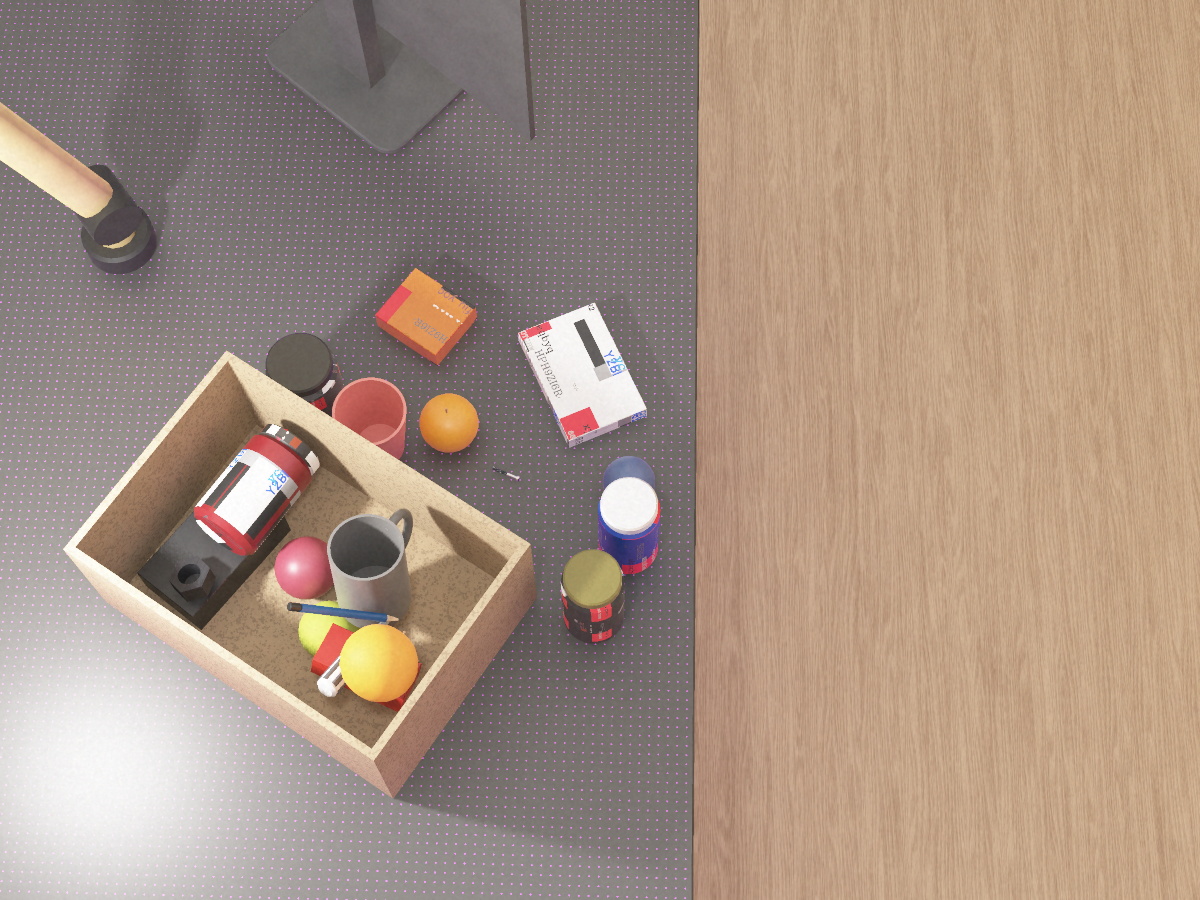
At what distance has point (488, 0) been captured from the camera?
1.900m

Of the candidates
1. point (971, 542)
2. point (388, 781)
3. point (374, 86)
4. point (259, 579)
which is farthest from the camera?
point (971, 542)

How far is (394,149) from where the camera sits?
2210 millimetres

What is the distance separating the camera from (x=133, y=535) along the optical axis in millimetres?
1956

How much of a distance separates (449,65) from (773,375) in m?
0.928

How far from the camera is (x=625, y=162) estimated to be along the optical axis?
2210 mm

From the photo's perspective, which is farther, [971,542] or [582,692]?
[971,542]

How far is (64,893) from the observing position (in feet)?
6.205

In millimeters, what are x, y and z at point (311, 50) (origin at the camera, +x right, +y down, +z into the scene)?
(-347, -481, 2261)

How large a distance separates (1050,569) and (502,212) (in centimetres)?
104.4

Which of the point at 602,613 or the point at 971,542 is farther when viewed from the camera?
the point at 971,542

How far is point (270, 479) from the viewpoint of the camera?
1933 millimetres

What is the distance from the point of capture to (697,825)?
8.508 ft

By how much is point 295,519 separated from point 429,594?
6.75 inches

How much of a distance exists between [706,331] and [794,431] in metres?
0.210

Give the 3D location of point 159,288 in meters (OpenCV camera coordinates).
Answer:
(-0.504, -0.185, 2.151)

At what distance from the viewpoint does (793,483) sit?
2785 mm
